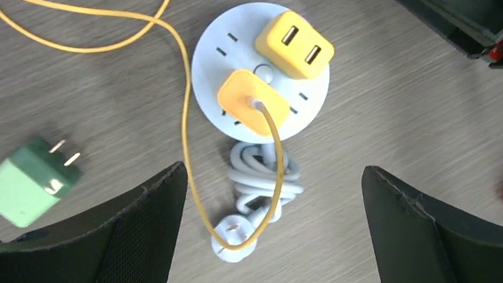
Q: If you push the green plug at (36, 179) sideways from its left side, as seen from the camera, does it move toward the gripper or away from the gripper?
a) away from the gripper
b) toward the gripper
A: b
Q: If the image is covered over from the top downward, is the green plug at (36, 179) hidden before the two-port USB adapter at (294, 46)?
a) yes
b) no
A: b
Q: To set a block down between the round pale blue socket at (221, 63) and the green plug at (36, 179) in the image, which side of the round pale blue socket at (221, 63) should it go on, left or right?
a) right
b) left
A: b
